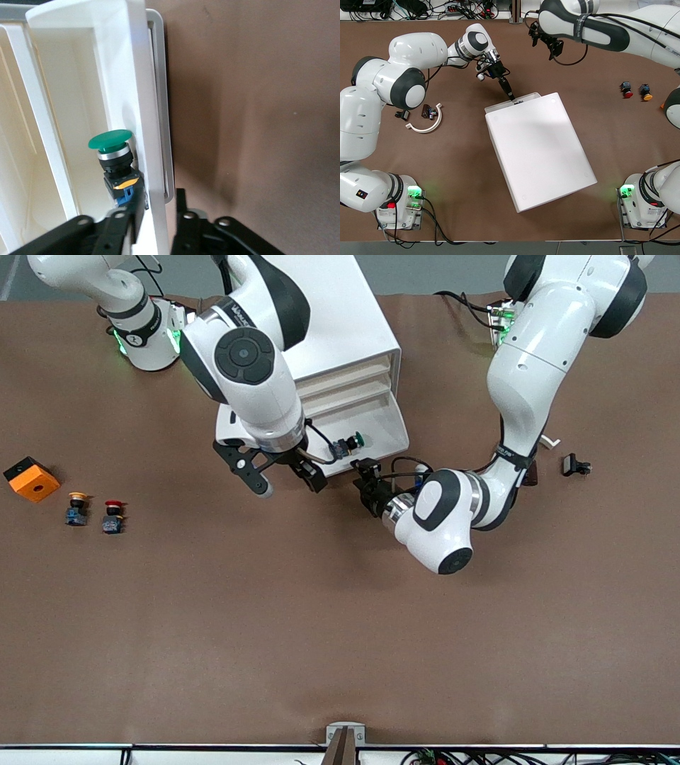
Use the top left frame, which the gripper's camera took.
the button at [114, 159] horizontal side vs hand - left
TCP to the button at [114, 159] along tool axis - 0.6 in
